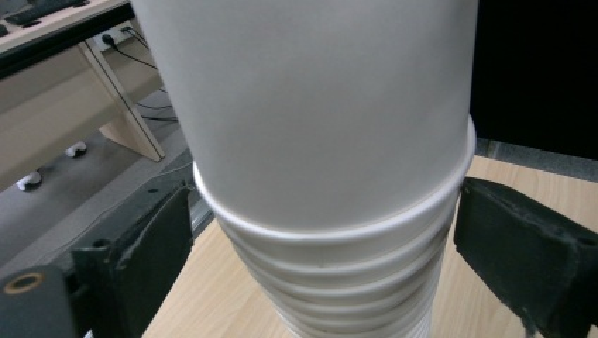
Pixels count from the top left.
(1) i need the depth for the surface at (199, 172)
A rough figure will do.
Solution: 7 centimeters
(2) When you look at this photo, can you tell me which of the two, the surface at (164, 165) or the surface at (205, 299), is positioned farther away from the camera that took it?
Solution: The surface at (164, 165)
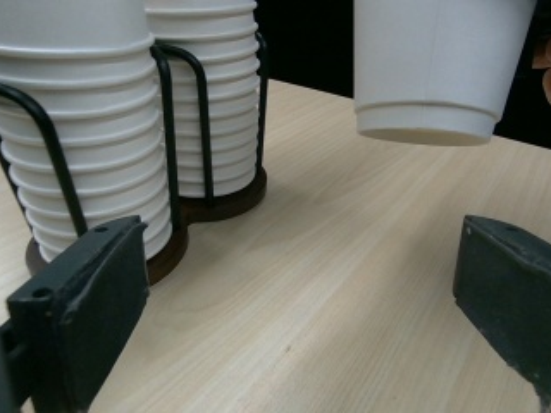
(3) i need the depth for the surface at (219, 226)
A rough figure will do.
Solution: 29 centimeters
(4) When you look at this photo, can you tell me which of the two, the surface at (212, 109) or the surface at (166, 69), is positioned farther away from the camera that took it?
Solution: The surface at (212, 109)
